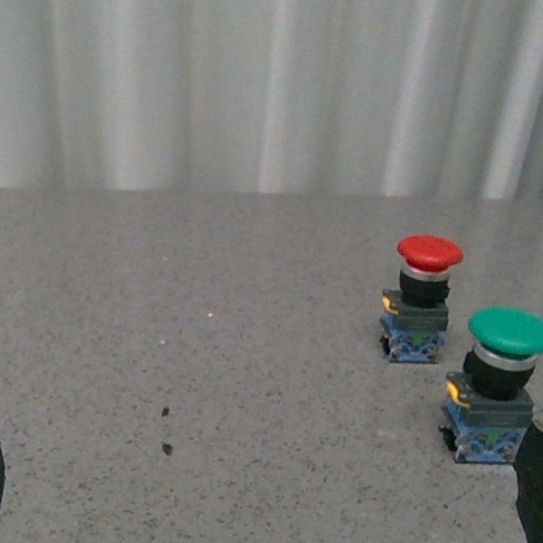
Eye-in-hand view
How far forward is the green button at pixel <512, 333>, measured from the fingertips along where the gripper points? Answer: 17.1cm
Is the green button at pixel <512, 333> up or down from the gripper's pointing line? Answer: Down
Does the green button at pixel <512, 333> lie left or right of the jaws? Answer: Right
